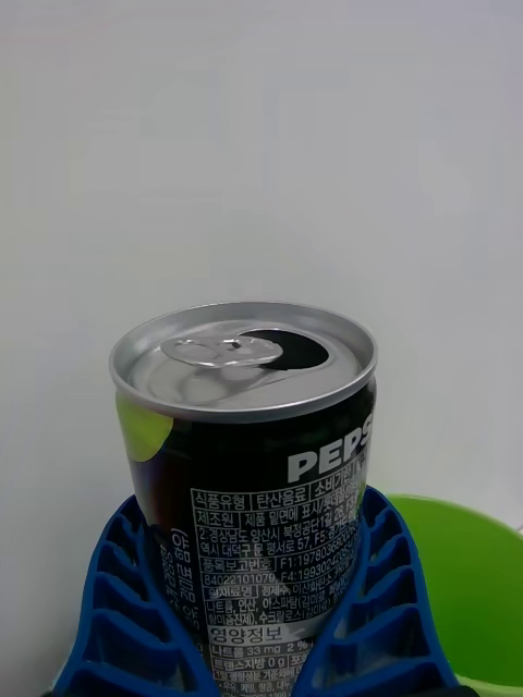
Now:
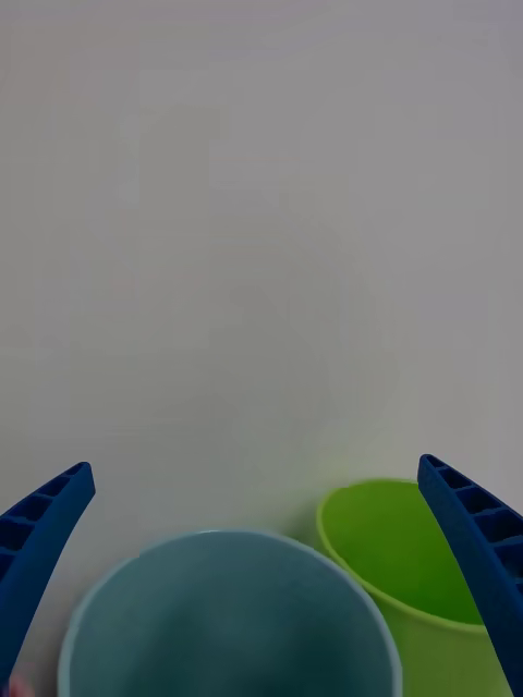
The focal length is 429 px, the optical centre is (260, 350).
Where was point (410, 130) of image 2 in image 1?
[409, 111]
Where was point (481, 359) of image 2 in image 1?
[490, 358]
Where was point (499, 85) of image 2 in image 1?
[506, 56]
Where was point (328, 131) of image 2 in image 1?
[316, 116]
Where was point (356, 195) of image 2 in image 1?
[351, 189]
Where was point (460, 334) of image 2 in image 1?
[468, 334]
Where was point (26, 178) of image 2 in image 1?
out of view
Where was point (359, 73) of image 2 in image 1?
[349, 47]
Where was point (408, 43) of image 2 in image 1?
[404, 9]
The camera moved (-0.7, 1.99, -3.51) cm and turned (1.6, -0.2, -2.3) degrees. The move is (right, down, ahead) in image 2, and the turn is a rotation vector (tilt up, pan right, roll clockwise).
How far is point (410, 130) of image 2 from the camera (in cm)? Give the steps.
In image 1: (409, 111)
Lens distortion: small
Corrected for the turn = (409, 111) rotated by (-1.6, 0.2, 2.3) degrees = (418, 132)
Parallax in x = 418 - 410 = 8 px, too small to triangulate
Depth ~ 33.0 cm
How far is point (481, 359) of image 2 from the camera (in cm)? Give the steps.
In image 1: (490, 358)
Lens distortion: small
Corrected for the turn = (490, 358) rotated by (-1.6, 0.2, 2.3) degrees = (491, 379)
Parallax in y = 379 - 359 = 20 px
Pixels from centre = 379 - 350 = 29 px
Depth = (focal length * move down - pixels from centre * move ahead) / parallax = (429 * 1.99 - 29 * (-3.51)) / 20 = (853.71 - (-101.79)) / 20 = 955.5 / 20 = 47.8 cm
